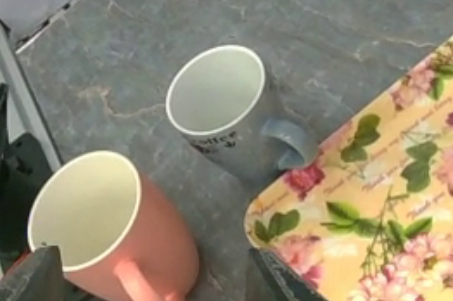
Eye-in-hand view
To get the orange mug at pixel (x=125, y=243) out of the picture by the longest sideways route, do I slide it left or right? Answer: Right.
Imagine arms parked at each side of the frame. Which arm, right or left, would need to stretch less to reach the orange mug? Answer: Left.
